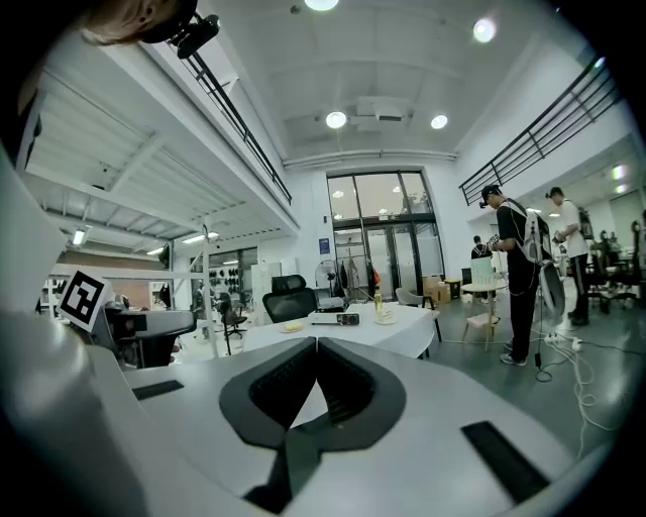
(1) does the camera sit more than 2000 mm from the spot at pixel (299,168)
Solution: Yes.
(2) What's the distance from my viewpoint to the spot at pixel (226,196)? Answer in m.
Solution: Approx. 2.374 m.
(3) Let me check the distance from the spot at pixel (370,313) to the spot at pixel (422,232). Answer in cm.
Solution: Approx. 460.4 cm.
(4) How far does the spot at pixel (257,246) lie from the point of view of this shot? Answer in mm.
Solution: Approx. 4646 mm.
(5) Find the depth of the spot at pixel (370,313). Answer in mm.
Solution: Approx. 1099 mm.
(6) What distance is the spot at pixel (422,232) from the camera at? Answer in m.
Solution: Approx. 4.348 m.
